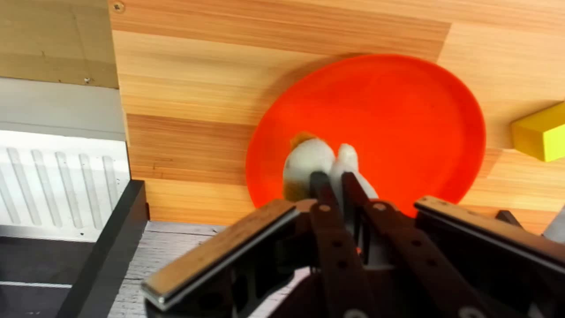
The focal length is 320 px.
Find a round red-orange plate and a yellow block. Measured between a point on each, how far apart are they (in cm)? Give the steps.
Round red-orange plate: pixel (410, 127), depth ≈ 26.0 cm
Yellow block: pixel (538, 132), depth ≈ 24.3 cm
Gap across the image ≈ 9.0 cm
Depth gap = 26.0 - 24.3 = 1.7 cm
Distance = √(gap across the image² + depth gap²) = √(9.0² + 1.7²) = 9.2 cm
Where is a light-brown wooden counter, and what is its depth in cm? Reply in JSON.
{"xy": [193, 80], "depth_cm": 23.7}
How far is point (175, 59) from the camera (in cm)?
22.8
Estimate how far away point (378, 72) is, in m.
0.232
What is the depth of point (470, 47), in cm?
22.9
